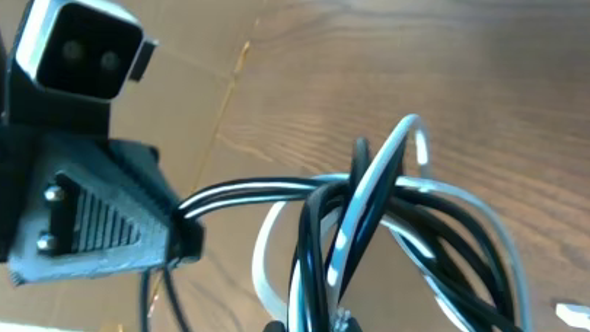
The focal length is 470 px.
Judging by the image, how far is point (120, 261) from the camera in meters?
0.184

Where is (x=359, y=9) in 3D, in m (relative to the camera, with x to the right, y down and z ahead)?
(0.089, -0.216, 0.665)

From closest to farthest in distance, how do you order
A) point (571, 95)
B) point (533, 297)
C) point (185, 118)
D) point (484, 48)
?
1. point (533, 297)
2. point (571, 95)
3. point (484, 48)
4. point (185, 118)

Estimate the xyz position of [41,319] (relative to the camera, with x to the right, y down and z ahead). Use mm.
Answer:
(-486, 295, 892)

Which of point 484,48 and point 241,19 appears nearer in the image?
point 484,48

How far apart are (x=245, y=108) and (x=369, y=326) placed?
53.8 cm

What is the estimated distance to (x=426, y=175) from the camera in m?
0.437

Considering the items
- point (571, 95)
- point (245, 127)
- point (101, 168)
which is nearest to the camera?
point (101, 168)

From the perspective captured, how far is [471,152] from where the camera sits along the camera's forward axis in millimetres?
421

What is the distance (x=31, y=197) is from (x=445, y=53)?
41.5cm

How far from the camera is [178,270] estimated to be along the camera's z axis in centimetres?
91.5

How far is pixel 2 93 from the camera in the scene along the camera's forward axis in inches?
10.31

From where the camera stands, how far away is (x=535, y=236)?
346 mm

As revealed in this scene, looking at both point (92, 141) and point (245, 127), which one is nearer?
point (92, 141)

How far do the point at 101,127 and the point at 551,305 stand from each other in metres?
0.310

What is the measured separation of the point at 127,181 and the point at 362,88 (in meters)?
0.442

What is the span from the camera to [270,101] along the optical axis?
810mm

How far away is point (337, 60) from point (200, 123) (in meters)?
0.393

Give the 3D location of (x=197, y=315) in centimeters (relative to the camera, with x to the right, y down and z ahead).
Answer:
(-16.3, 25.1, 78.2)

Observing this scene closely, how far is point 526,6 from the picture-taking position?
42.3 cm

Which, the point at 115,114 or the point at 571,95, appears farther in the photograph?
the point at 115,114

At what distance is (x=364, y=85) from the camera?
1.941 ft

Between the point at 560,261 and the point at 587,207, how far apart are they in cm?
4.2
